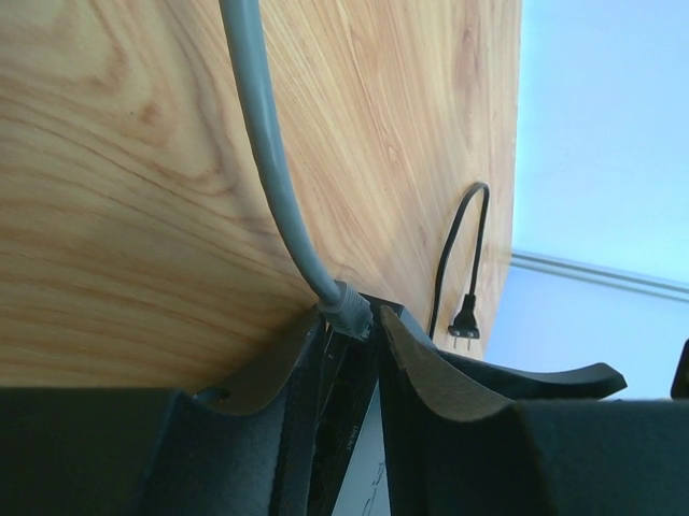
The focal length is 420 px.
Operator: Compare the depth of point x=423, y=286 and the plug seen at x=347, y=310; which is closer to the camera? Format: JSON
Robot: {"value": "plug seen at x=347, y=310"}
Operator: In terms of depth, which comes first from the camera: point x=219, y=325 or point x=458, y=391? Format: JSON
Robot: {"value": "point x=458, y=391"}
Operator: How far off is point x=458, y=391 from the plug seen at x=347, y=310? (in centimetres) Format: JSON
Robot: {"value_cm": 6.3}
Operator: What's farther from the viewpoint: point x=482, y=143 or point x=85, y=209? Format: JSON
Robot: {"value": "point x=482, y=143"}
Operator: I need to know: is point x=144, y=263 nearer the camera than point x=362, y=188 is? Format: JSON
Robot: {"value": true}
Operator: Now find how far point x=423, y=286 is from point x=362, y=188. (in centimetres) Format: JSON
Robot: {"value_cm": 13.2}
